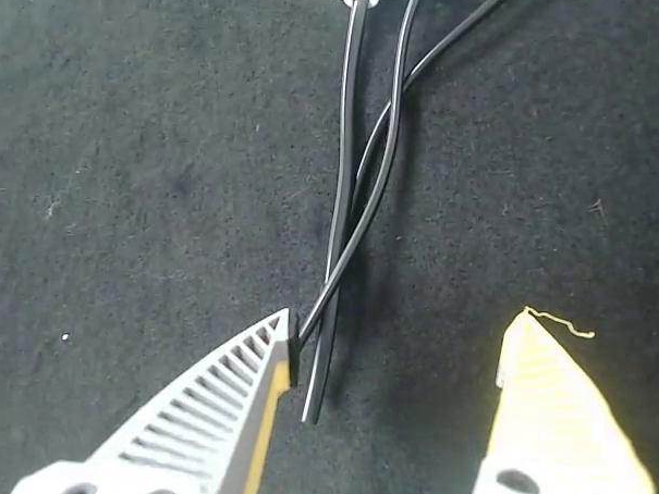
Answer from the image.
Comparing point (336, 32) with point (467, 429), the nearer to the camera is point (467, 429).
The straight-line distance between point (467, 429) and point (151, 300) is 111 mm.
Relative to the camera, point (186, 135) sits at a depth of 185 mm.
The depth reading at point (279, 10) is 185 mm.
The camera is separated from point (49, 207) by 196 mm.
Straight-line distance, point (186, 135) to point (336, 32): 66 mm.
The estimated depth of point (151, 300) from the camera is 174 mm.
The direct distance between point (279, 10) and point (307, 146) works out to 57 mm.
